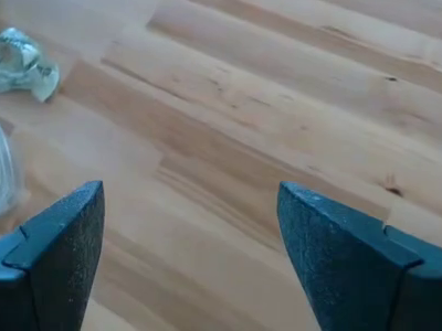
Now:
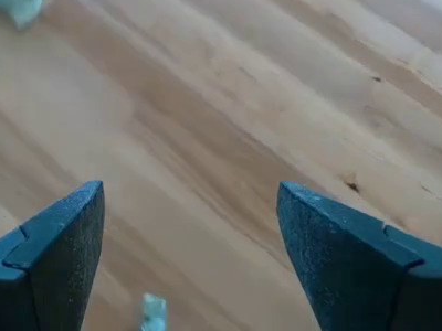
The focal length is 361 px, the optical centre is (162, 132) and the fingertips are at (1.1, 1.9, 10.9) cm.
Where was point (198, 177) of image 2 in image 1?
[230, 208]
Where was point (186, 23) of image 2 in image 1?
[192, 67]
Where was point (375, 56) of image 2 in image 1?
[384, 58]
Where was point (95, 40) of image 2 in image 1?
[112, 99]
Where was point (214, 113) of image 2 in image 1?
[236, 144]
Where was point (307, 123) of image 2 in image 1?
[331, 136]
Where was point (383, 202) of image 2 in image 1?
[433, 201]
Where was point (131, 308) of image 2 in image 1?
out of view
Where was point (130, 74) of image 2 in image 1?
[150, 124]
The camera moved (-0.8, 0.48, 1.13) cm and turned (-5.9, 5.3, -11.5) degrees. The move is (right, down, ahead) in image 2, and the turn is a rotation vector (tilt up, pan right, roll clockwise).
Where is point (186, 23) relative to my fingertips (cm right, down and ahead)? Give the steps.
Match in image 1: (192, 67)
Lens distortion: small, but the point shifts too little to triangulate reliably
Depth by eye ≈ 30.0 cm
Right of the camera = (x - centre x) * depth / focal length = (186 - 162) * 30.0 / 361 = 2.0 cm
Down from the camera = (y - centre y) * depth / focal length = (23 - 132) * 30.0 / 361 = -9.1 cm
Offset = (right, down, depth) - fingertips = (2.0, -9.1, 30.0) - (1.1, 1.9, 10.9) = (0.9, -11.0, 19.1) cm
If I closed now, would that point be between the fingertips? no
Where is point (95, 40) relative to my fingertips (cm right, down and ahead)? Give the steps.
Match in image 1: (112, 99)
Lens distortion: small
Corrected for the turn = (112, 99) rotated by (5.9, -5.3, 11.5) degrees = (88, 47)
Disparity in x = 88 - 95 = -7 px, too small to triangulate
Depth by eye ≈ 30.0 cm
Right of the camera = (x - centre x) * depth / focal length = (95 - 162) * 30.0 / 361 = -5.6 cm
Down from the camera = (y - centre y) * depth / focal length = (40 - 132) * 30.0 / 361 = -7.6 cm
Offset = (right, down, depth) - fingertips = (-5.6, -7.6, 30.0) - (1.1, 1.9, 10.9) = (-6.7, -9.5, 19.1) cm
If I closed now, would that point be between the fingertips? no
